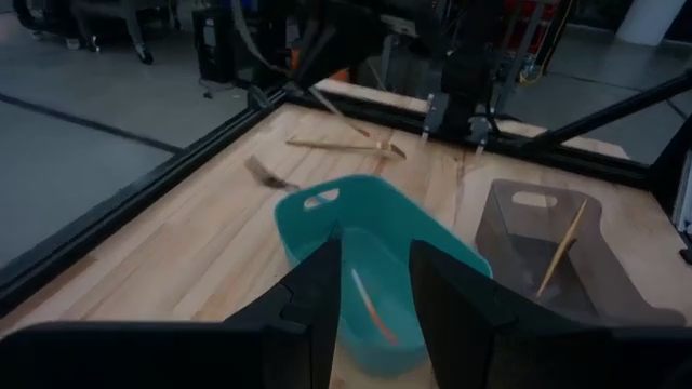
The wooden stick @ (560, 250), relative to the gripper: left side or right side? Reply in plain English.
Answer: To line up with the wooden stick @ (560, 250), the gripper must shift right.
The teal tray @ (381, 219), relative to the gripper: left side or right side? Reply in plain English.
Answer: To line up with the teal tray @ (381, 219), the gripper must shift right.
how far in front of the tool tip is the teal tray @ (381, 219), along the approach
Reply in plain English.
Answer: Projected onto the approach axis, the distance from the fingertips to the teal tray @ (381, 219) comes to 31 centimeters.
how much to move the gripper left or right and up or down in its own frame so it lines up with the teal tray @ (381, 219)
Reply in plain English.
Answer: The sideways and vertical offset from the gripper's axis to the teal tray @ (381, 219) is 3 centimeters to the right and 12 centimeters down.
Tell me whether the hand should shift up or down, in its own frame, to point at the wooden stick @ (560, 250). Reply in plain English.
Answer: In the gripper frame, the vertical direction toward the wooden stick @ (560, 250) is down.
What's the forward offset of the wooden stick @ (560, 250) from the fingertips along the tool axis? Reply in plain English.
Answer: The remaining forward travel before the fingers are even with the wooden stick @ (560, 250) is 26 centimeters.
